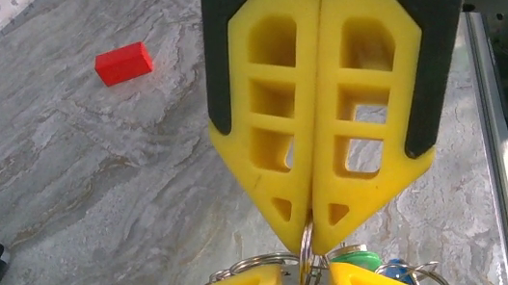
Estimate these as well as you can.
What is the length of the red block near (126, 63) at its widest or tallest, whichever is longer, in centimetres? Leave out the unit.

6.4

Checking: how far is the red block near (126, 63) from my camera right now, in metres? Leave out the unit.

0.460

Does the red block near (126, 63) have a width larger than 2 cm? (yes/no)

Yes

